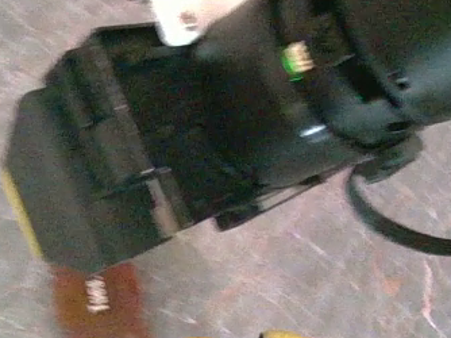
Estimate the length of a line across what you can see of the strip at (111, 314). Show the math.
Real size ≈ 4.0 cm
Edge pixels: (57, 323), (143, 309)
Apparent size = √((143 - 57)² + (323 - 309)²) = 87 px
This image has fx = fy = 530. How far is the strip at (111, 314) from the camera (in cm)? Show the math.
Distance from the camera = focal length × real size / apparent size = 530 × 4.0 / 87 = 24.4 cm
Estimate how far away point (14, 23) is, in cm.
32.8
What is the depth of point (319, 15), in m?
0.13
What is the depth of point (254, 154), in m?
0.15
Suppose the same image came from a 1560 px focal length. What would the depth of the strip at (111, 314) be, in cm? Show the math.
Distance from the camera = focal length × real size / apparent size = 1560 × 4.0 / 87 = 71.7 cm
